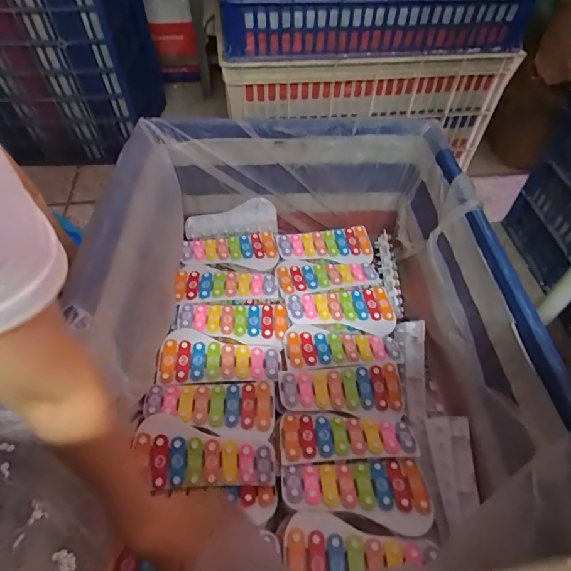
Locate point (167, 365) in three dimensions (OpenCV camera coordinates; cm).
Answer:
(-22.2, 15.0, 75.4)

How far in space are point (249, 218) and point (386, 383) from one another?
51.2cm

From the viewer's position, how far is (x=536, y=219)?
1.150 m

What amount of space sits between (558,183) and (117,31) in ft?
4.714

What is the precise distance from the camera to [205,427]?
68.9 cm

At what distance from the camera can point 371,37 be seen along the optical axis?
966 millimetres

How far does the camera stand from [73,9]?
1.035 meters

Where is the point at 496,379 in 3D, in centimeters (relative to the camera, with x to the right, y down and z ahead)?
(31.3, 14.0, 58.2)

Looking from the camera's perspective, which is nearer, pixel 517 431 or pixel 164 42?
pixel 517 431

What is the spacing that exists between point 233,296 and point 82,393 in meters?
0.542

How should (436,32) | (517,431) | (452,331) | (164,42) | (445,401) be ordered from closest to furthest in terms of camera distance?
1. (517,431)
2. (452,331)
3. (445,401)
4. (436,32)
5. (164,42)

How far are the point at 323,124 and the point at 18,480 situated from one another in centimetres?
76.5

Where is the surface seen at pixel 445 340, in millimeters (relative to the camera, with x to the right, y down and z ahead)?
(293, 100, 721)

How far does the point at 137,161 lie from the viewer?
0.731 metres

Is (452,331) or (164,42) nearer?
(452,331)

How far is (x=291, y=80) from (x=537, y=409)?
3.028ft

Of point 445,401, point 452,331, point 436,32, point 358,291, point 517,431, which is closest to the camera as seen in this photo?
point 517,431

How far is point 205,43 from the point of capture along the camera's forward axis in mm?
1592

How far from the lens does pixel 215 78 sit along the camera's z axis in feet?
5.627

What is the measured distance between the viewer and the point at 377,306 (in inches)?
34.02

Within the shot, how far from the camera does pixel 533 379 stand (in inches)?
19.81

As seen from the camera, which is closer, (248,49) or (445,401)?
(445,401)

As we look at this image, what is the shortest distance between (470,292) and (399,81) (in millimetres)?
670
